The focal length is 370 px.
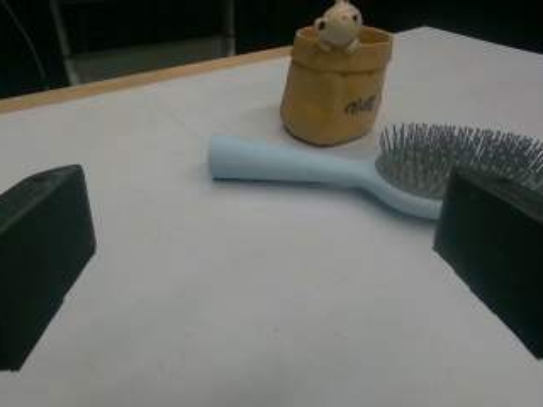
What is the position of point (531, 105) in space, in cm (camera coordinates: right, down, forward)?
(26.4, -9.9, 39.0)

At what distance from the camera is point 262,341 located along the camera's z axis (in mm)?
161

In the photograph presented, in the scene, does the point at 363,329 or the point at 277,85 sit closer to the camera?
the point at 363,329

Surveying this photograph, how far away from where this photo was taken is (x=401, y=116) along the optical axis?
35.8cm

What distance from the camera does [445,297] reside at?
0.187 metres

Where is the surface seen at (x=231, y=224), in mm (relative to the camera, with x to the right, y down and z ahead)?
(-24, 13, 222)

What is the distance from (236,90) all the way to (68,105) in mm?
170

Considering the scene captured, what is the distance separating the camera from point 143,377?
14.4cm

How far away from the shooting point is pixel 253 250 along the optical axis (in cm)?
20.6

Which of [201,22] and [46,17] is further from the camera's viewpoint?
[201,22]

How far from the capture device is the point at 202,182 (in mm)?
255

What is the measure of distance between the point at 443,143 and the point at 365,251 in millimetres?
91

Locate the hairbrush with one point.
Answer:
(360,167)

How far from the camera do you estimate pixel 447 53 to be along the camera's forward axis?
53.4 cm

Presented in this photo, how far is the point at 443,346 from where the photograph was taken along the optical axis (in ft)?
0.542

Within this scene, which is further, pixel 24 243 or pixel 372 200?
pixel 372 200

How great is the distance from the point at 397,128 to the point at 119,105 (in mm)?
264

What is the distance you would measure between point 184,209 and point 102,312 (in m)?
0.083
